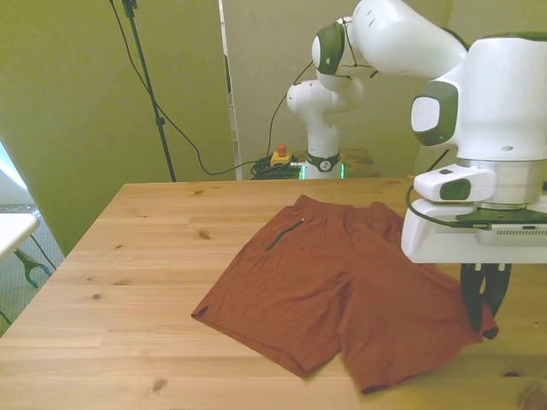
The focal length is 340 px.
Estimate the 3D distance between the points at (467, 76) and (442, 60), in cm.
21.3
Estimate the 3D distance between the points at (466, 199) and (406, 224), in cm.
7.4
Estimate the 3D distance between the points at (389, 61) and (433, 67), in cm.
7.3
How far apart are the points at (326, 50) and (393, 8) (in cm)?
17.0
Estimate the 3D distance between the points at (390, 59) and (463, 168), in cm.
28.9
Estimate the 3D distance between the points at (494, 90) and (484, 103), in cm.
1.5
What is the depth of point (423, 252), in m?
0.404
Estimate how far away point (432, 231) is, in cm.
39.8
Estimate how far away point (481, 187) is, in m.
0.362
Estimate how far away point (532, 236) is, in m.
0.385
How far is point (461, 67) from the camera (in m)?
0.397
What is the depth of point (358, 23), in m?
0.621
